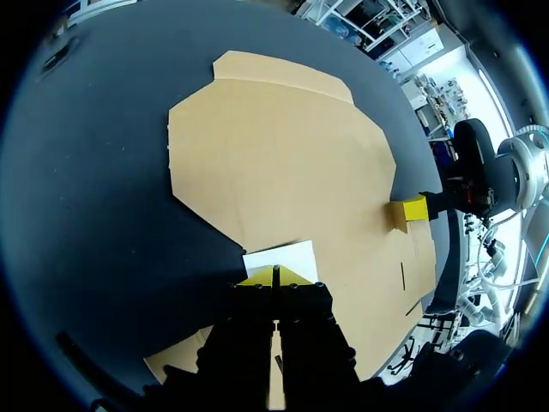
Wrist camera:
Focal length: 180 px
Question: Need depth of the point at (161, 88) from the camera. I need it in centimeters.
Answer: 10 cm

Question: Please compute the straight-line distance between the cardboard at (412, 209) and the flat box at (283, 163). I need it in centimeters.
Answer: 14 cm

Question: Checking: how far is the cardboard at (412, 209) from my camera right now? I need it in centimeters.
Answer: 15 cm

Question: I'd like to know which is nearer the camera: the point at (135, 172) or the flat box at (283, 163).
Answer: The point at (135, 172)

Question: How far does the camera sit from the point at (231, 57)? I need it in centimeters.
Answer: 13 cm

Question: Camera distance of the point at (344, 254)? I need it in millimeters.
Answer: 140 mm

